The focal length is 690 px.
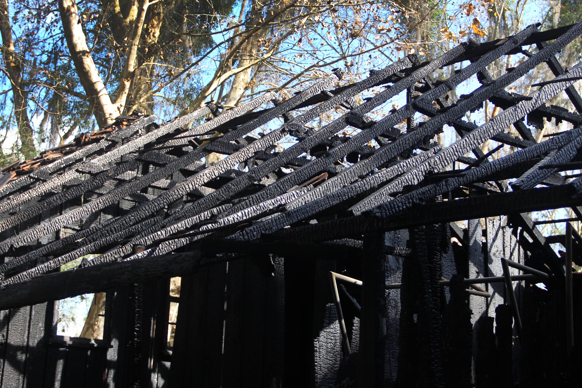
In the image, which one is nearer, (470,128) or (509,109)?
(509,109)

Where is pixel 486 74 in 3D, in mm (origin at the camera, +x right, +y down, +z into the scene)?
(2333, -1432, 8140)

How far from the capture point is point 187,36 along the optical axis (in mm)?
20163

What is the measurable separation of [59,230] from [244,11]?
13.1m

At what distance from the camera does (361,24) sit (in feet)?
68.2

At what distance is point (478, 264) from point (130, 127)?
5.72 m

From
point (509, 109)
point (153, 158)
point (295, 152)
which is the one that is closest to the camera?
point (509, 109)

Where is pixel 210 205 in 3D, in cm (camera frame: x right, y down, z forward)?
(-79, 12, 679)

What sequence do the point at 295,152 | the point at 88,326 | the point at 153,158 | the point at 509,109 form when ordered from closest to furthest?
1. the point at 509,109
2. the point at 295,152
3. the point at 153,158
4. the point at 88,326

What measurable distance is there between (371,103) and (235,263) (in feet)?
10.2

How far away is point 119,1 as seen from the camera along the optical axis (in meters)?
20.7

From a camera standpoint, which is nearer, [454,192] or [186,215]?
[186,215]

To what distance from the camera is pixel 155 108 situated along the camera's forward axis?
868 inches

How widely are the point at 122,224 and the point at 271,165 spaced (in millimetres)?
1640

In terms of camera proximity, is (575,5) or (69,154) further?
(575,5)

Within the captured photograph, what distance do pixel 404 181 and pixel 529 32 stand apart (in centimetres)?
427

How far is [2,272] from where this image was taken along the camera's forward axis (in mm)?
6514

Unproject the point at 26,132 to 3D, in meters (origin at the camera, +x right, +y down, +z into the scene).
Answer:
(-7.99, -1.87, 21.09)

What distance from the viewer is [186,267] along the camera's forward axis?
16.2ft

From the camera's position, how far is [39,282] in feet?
19.1

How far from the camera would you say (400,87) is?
832cm

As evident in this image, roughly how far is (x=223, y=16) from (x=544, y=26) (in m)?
15.2

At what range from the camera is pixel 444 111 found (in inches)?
281
